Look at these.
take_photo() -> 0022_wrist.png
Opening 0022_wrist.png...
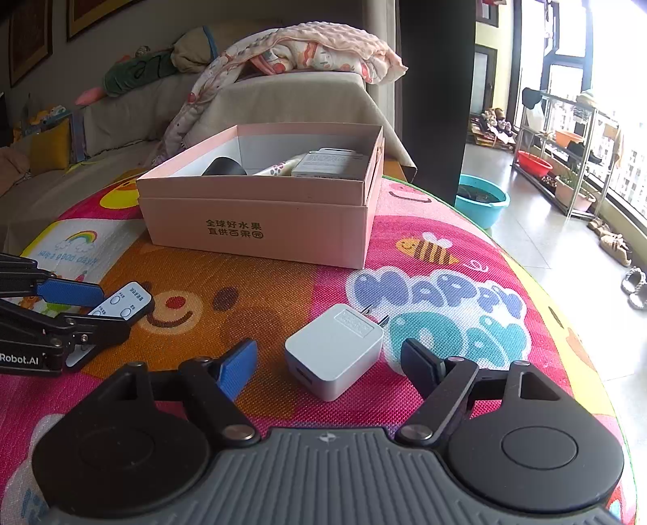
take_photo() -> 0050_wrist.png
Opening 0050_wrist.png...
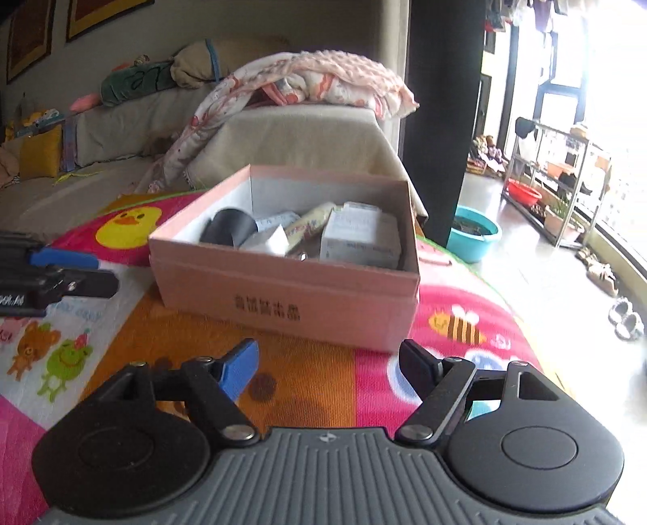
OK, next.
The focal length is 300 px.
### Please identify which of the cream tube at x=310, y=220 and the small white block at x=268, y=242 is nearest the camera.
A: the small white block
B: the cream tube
A

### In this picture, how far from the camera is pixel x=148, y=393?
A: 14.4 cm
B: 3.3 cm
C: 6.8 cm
C

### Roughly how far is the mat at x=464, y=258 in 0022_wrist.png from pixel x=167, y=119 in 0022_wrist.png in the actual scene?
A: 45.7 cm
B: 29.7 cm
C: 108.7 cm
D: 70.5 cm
C

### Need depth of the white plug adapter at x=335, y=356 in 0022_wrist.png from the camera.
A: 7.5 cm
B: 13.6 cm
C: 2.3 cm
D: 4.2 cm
B

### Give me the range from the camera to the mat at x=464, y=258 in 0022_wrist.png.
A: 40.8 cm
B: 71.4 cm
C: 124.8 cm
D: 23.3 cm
D

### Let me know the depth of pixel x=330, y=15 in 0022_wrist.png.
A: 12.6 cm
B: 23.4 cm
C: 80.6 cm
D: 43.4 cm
C

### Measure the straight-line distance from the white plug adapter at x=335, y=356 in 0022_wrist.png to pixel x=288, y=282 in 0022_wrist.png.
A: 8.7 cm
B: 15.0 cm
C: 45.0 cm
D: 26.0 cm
A

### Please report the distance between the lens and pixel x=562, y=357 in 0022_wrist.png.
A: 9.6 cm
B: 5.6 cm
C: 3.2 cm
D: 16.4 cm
D

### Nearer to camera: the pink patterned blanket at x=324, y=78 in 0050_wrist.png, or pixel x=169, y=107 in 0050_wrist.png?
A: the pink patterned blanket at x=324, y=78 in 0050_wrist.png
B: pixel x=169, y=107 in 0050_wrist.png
A

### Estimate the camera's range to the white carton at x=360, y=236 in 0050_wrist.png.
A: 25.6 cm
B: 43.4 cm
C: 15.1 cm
A

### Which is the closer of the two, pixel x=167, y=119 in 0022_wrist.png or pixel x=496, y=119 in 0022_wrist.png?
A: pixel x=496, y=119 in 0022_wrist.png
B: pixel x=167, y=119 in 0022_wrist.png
B

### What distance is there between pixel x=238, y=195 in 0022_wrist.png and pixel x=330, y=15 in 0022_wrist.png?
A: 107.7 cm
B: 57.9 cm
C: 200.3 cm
A

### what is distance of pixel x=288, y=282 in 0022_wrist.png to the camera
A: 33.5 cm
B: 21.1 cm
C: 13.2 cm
B

